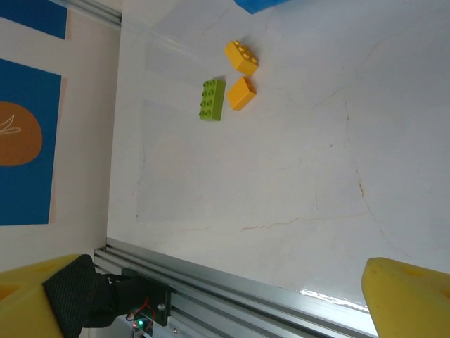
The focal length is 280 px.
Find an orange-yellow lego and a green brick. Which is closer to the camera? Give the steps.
Orange-yellow lego: at (242, 60), depth ≈ 37.4 cm
Green brick: at (213, 93), depth ≈ 43.3 cm
Comparison: 37.4 < 43.3
Closer: orange-yellow lego
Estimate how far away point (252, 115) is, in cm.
39.3
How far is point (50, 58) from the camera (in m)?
0.761
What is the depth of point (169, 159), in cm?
54.7
